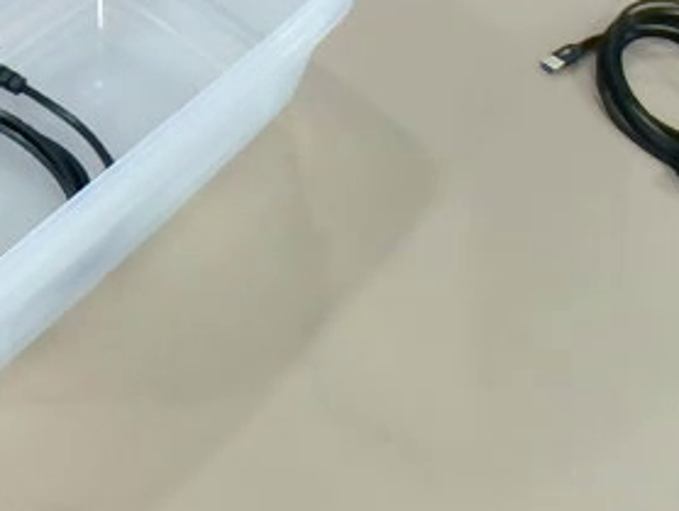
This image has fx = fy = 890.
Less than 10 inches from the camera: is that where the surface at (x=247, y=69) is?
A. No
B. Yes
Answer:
A.
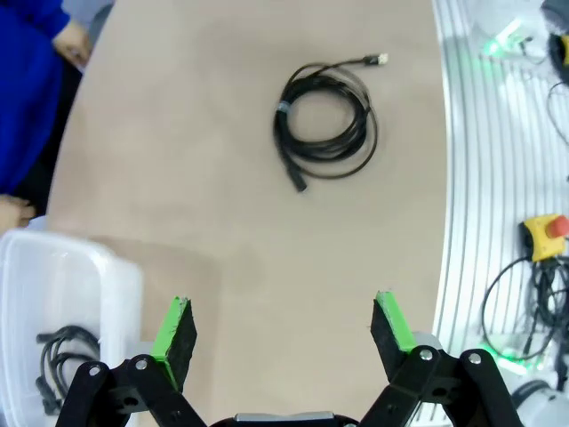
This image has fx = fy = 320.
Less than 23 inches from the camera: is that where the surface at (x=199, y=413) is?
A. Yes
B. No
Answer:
A.
